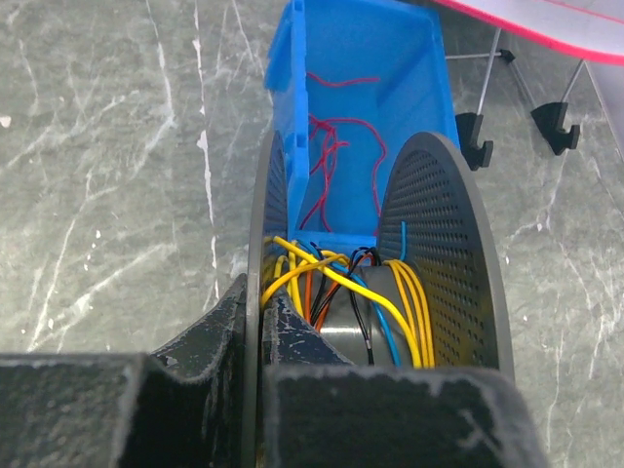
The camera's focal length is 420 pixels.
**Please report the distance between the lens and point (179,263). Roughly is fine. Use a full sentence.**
Point (179,263) has a depth from the camera of 37 cm.

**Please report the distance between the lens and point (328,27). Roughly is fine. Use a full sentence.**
Point (328,27) has a depth from the camera of 42 cm.

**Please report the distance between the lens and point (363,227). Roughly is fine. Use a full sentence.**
Point (363,227) has a depth from the camera of 45 cm.

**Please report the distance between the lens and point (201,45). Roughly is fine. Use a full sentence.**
Point (201,45) has a depth from the camera of 45 cm.

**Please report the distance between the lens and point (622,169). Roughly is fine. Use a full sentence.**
Point (622,169) has a depth from the camera of 63 cm.

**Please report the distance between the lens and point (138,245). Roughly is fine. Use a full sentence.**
Point (138,245) has a depth from the camera of 36 cm.

